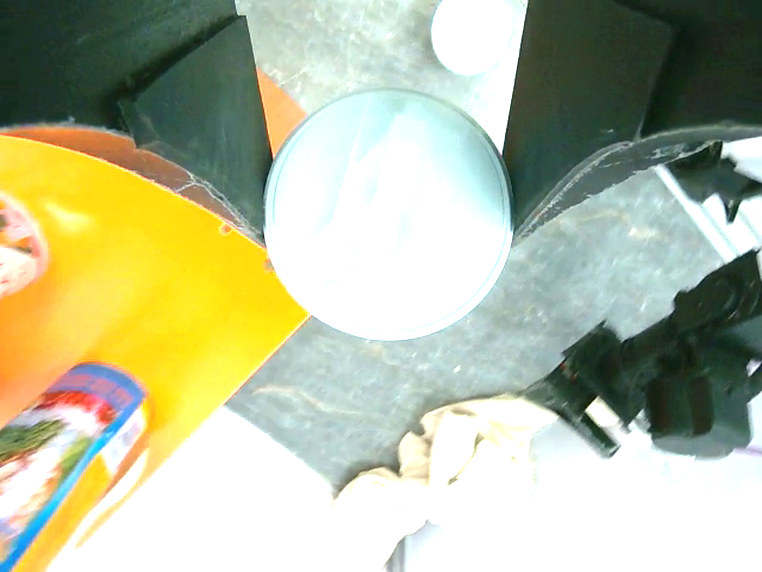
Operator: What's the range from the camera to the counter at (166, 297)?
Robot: The image puts the counter at (166, 297) at a depth of 11.1 inches.
